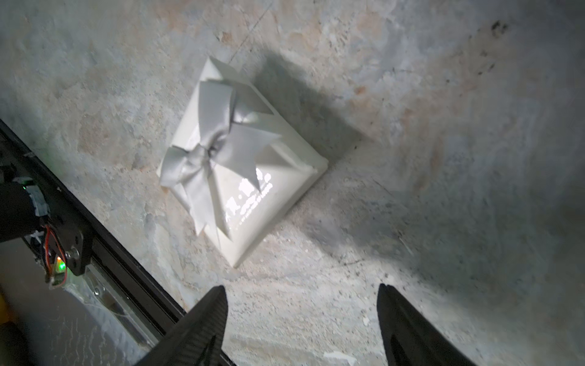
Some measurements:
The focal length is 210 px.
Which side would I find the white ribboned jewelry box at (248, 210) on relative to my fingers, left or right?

Left.

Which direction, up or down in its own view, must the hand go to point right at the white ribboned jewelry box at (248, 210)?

Up.

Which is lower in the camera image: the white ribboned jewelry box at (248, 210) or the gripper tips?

The gripper tips.

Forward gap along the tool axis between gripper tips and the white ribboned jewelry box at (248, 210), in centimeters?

2.1 cm.

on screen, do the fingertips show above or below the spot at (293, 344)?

Above.

